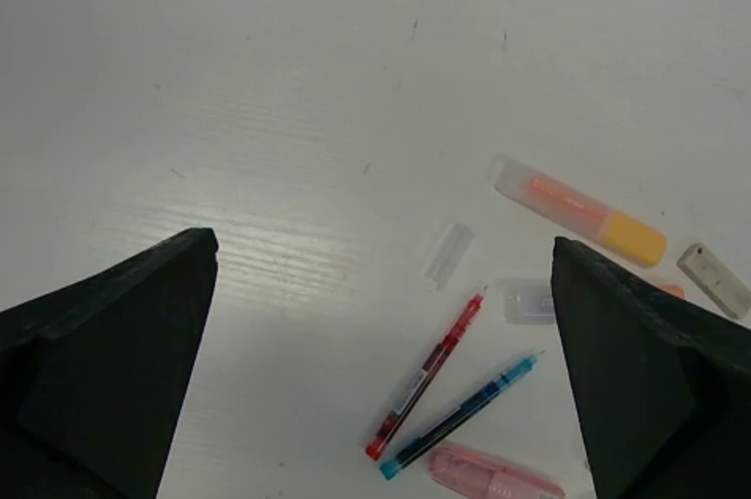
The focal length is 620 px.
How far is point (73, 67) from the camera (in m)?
0.379
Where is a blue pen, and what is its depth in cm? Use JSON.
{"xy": [465, 412], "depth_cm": 37.2}
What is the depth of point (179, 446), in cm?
34.8
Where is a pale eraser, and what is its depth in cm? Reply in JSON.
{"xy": [717, 278], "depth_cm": 41.3}
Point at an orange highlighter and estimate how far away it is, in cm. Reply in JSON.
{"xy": [577, 217], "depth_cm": 40.2}
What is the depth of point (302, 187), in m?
0.388
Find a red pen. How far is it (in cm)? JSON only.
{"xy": [429, 378], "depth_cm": 37.4}
